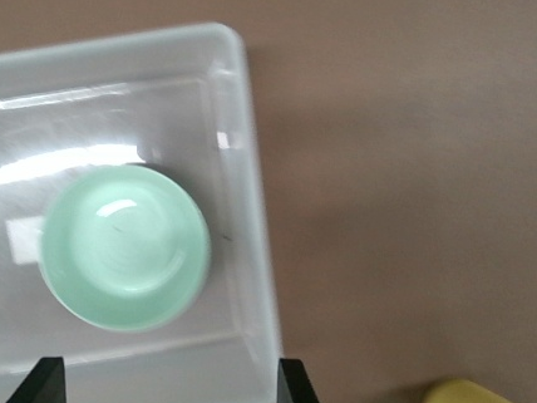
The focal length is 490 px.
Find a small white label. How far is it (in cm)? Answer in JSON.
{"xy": [23, 230], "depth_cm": 38.4}
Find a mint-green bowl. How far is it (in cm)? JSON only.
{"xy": [126, 245], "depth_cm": 39.1}
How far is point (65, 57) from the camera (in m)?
0.28
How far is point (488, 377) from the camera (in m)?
0.42
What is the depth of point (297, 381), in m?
0.14
